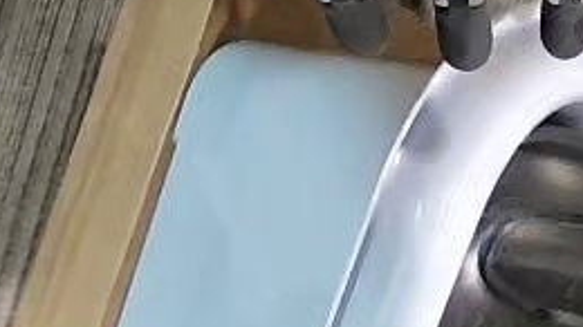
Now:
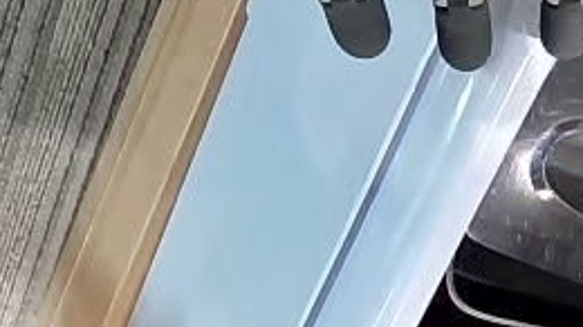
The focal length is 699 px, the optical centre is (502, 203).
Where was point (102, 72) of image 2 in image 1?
[20, 208]
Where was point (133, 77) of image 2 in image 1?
[56, 208]
